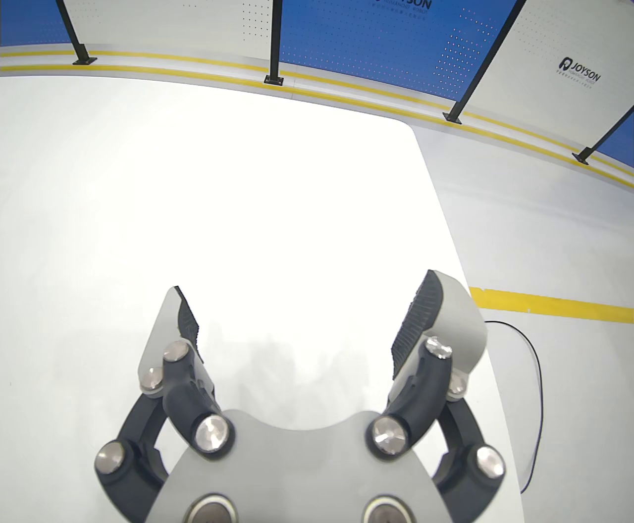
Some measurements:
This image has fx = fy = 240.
Of the pair the spot at pixel (540,129) and the spot at pixel (259,210), the one farther out is the spot at pixel (540,129).
Seen from the camera, the spot at pixel (152,38) lies at a depth of one hundred sixty centimetres.
The camera sees the spot at pixel (185,165) at a depth of twenty-nine centimetres.
Along the camera's viewing axis, the spot at pixel (300,75) is one hundred eighty-three centimetres out.
The distance from the camera to the spot at pixel (470,271) is one hundred two centimetres.
